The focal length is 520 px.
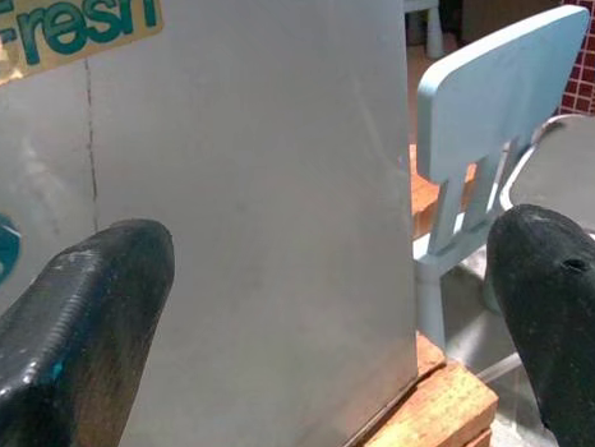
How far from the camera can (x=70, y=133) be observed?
30.7 centimetres

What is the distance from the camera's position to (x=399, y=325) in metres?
0.663

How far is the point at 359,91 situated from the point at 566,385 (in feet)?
1.329

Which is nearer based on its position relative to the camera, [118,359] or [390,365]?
[118,359]

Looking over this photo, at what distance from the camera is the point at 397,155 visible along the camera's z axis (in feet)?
1.731

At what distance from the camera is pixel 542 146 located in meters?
0.872

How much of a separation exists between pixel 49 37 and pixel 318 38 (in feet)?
0.662

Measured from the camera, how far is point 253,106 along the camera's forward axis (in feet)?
1.269

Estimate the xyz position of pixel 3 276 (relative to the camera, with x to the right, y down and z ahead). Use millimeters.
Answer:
(-179, 32, 314)

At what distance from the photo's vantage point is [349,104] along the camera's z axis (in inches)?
17.89

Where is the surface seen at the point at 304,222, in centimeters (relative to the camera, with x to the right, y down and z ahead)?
(0.6, -0.1, 47.3)

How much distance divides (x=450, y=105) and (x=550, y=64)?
9.96 inches

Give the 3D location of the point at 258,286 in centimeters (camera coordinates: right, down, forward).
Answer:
(-3.5, 5.6, 46.4)

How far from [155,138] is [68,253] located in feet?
0.912

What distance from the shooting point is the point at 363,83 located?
0.456 m

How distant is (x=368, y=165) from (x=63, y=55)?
11.68 inches

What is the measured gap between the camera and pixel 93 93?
0.306 metres

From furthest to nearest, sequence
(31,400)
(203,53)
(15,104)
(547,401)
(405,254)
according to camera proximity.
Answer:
(405,254) → (203,53) → (15,104) → (547,401) → (31,400)

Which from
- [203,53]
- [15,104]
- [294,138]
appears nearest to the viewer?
[15,104]

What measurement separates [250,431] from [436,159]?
1.382 feet

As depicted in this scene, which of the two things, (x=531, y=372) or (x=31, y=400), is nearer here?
(x=31, y=400)

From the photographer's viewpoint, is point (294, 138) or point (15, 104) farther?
point (294, 138)

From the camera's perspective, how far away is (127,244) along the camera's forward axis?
8.2cm
